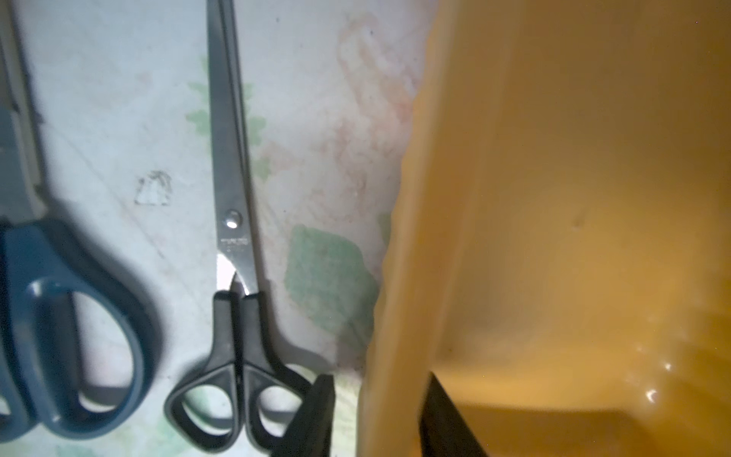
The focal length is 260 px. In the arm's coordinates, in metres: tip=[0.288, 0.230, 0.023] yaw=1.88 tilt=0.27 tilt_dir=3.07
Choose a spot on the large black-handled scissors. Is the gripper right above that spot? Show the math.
Large black-handled scissors: at (242, 368)
Going straight down, the gripper lands at: (367, 362)
Error right in the picture: about -0.047 m
Error up in the picture: about 0.003 m
Picture right, in the arm's axes = (cos(yaw), sin(yaw)) = (cos(1.88), sin(1.88)) = (-0.304, 0.953)
Picture up, in the arm's axes = (-sin(yaw), cos(yaw)) = (-0.953, -0.304)
Move = error right * picture right + error up * picture up = -0.047 * (-0.304, 0.953) + 0.003 * (-0.953, -0.304) = (0.011, -0.046) m
Target = tip + move = (0.288, 0.230) + (0.011, -0.046) = (0.299, 0.184) m
Length of the move = sqrt(0.011^2 + (-0.046)^2) = 0.047 m
Lined up (within 0.02 m)? 0.047 >= 0.02, so no
